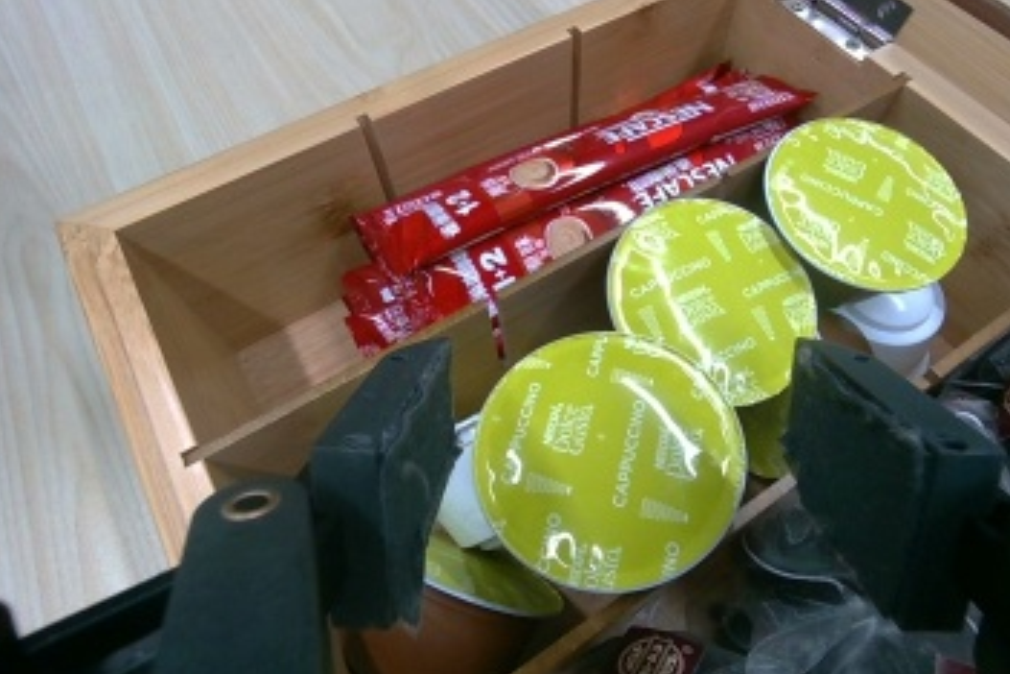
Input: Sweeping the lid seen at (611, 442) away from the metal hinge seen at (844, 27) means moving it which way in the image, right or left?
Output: left
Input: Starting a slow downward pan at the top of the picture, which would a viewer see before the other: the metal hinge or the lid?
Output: the metal hinge
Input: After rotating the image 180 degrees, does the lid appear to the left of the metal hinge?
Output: no
